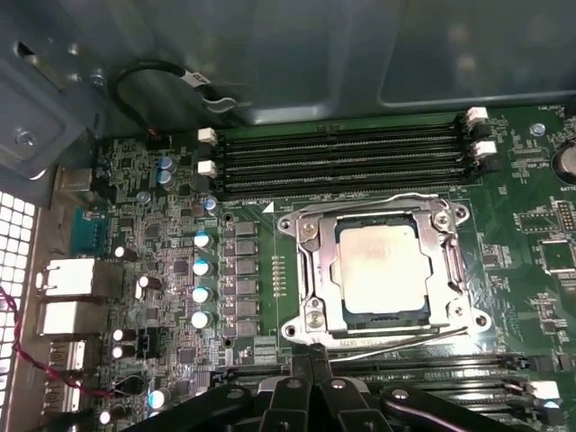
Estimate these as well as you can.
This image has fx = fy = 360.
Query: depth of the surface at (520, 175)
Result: 0.194 meters.
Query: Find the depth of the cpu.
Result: 0.177 meters.
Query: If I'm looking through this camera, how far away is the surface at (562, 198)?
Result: 0.189 meters.
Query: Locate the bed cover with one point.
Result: I can't see the bed cover here.
